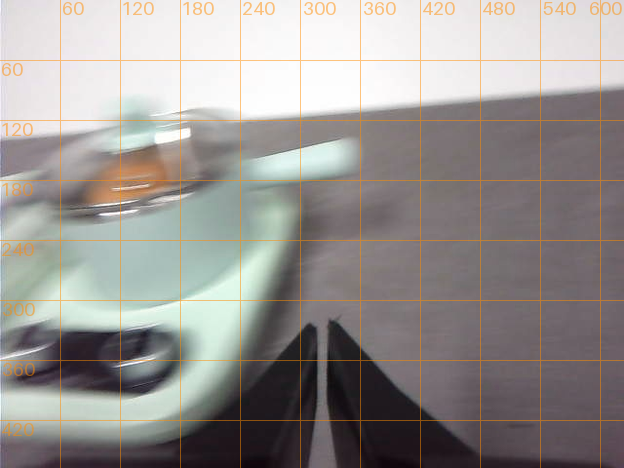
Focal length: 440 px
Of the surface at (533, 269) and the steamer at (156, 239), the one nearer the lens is the steamer at (156, 239).
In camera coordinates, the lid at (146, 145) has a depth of 32.8 cm.
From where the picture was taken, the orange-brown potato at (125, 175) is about 33.0 cm away.
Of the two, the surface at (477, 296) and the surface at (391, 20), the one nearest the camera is the surface at (477, 296).
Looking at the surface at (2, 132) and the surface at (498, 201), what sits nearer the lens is the surface at (498, 201).
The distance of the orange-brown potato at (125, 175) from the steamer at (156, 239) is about 6.5 cm.
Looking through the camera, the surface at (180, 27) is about 68.8 cm away.
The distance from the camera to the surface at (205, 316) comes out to 31.5 cm.
